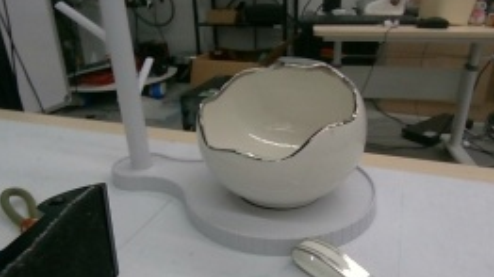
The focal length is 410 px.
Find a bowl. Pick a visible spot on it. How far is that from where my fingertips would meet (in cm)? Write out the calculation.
Where the fingertips would meet: pixel (296, 213), depth ≈ 11.2 cm
Bowl: pixel (281, 121), depth ≈ 38.2 cm
Forward = object depth - fingertip depth = 38.2 - 11.2 = 27.0 cm
Right of the fingertips ≈ 0.8 cm
Down from the fingertips ≈ -6.5 cm
Straight-line distance = √(forward² + right² + down²) = √(27.0² + 0.8² + (-6.5)²) = 27.8 cm
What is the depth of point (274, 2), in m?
3.104
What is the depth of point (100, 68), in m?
2.818
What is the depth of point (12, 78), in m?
1.382
